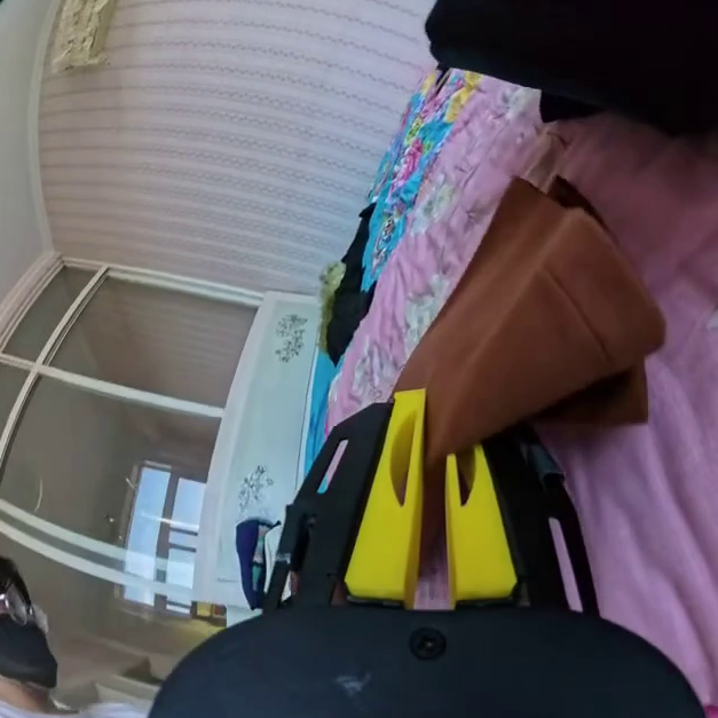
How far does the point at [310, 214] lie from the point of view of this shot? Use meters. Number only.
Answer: 1.89
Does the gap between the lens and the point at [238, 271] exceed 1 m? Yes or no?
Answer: yes
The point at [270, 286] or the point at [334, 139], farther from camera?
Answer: point at [270, 286]
